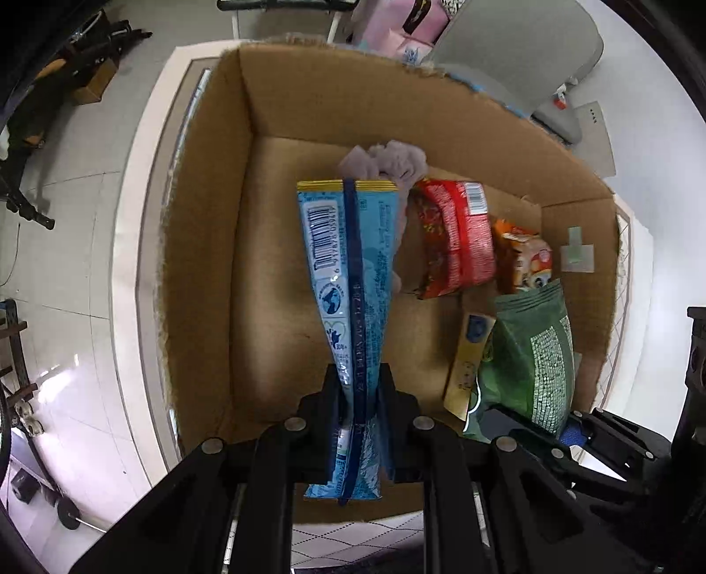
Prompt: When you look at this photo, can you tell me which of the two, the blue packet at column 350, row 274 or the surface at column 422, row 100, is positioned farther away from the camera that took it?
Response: the surface at column 422, row 100

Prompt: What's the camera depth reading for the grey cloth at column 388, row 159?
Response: 15.8 cm

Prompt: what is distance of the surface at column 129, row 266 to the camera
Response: 17.1 cm

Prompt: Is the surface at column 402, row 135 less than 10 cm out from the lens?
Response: no

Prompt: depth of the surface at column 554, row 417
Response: 10.9 cm

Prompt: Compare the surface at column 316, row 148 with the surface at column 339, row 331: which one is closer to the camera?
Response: the surface at column 339, row 331

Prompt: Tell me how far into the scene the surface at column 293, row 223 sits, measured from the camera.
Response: 19.4 cm

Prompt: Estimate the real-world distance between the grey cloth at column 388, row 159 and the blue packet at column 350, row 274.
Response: 10.5 cm

